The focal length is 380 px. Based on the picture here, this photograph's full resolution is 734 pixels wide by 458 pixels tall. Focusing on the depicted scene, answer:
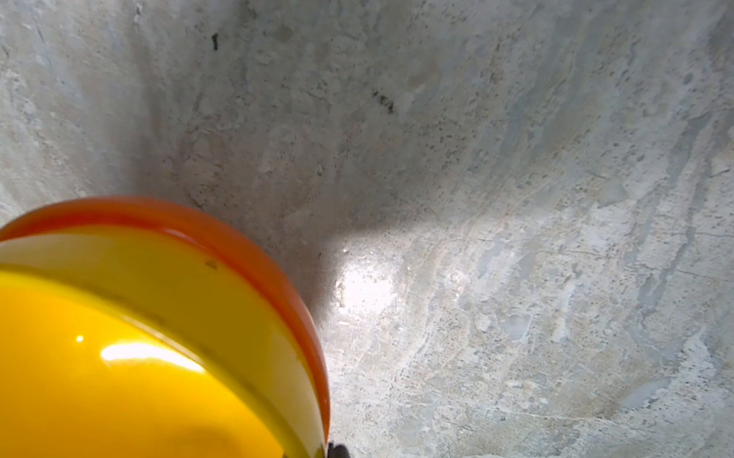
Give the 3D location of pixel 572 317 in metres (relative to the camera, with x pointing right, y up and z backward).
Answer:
(0.078, -0.033, -0.159)

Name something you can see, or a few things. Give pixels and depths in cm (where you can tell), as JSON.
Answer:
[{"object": "orange bowl", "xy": [227, 242]}, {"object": "yellow bowl", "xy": [85, 413], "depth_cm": 11.7}]

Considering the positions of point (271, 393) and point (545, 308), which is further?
point (545, 308)

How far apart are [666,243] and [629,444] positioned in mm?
89

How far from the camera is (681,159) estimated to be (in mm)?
142

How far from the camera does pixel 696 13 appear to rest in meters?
0.129

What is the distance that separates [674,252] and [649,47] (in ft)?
0.221

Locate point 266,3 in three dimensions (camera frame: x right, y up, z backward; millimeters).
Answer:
(-33, 67, -122)

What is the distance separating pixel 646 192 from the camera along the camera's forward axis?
0.145m

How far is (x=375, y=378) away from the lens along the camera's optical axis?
0.549 feet

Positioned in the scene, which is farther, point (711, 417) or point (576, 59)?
point (711, 417)

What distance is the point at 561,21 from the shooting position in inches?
5.02

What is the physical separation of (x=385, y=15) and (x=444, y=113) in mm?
35

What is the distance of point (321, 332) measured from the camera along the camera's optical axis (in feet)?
0.523

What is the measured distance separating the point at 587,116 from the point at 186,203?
142mm

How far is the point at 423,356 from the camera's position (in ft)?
0.538

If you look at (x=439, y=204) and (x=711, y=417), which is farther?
(x=711, y=417)

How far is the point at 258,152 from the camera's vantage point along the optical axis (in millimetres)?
136
